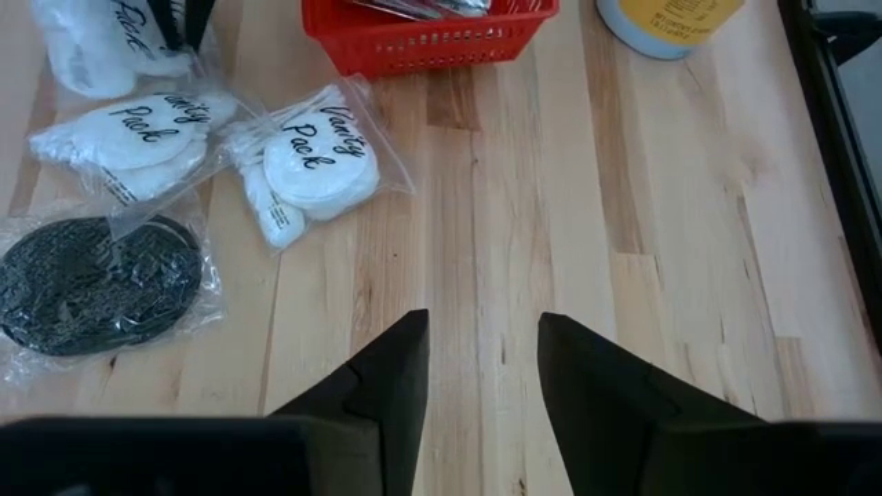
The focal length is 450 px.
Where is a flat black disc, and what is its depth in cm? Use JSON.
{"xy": [98, 281], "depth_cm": 23.0}
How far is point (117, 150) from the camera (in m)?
0.23
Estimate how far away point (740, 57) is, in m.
0.41
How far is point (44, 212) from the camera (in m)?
0.24
